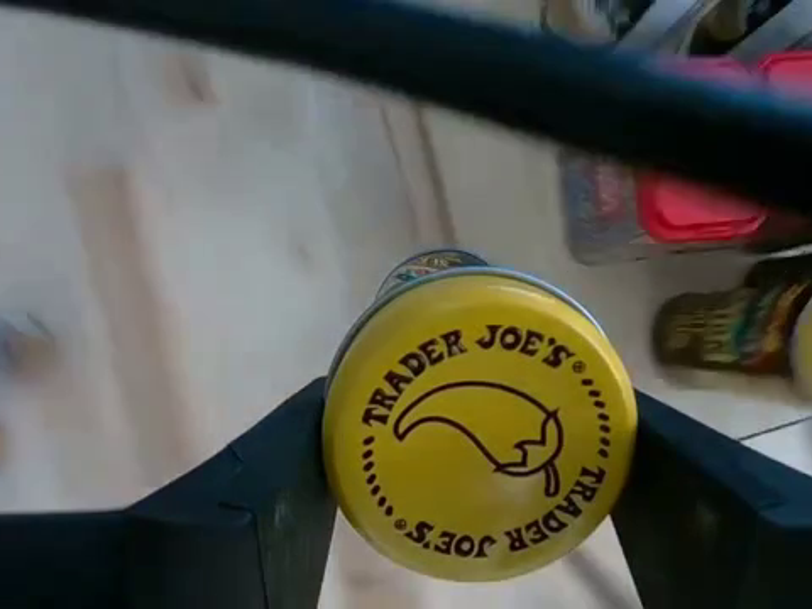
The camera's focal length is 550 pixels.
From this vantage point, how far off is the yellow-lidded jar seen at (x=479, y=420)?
8.1 centimeters
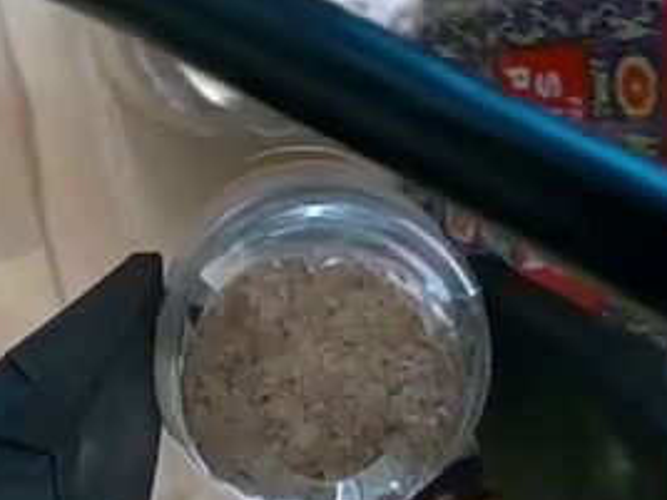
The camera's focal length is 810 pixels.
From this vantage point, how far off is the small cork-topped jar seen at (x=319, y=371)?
8.5 centimeters
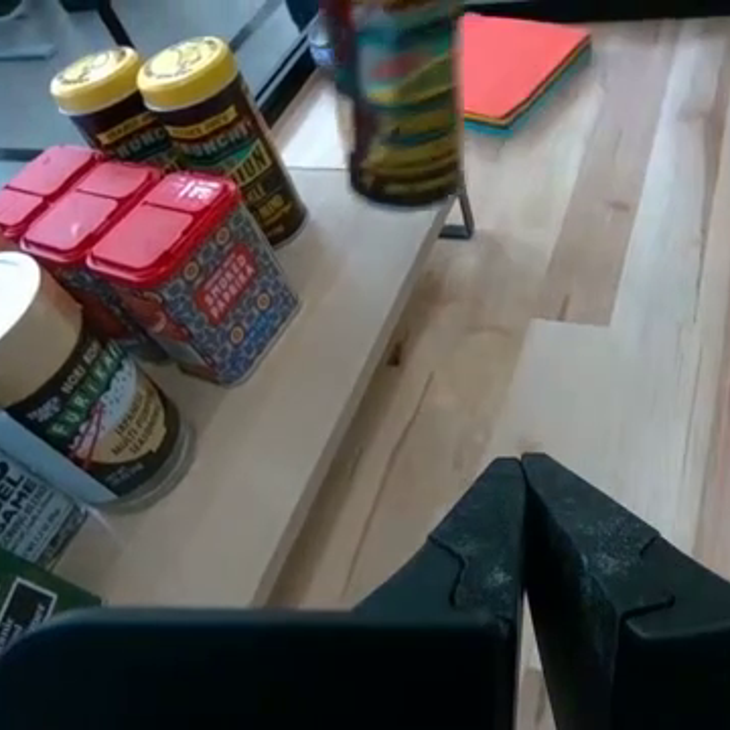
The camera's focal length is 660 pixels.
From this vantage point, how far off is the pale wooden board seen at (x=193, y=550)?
28.0 centimeters
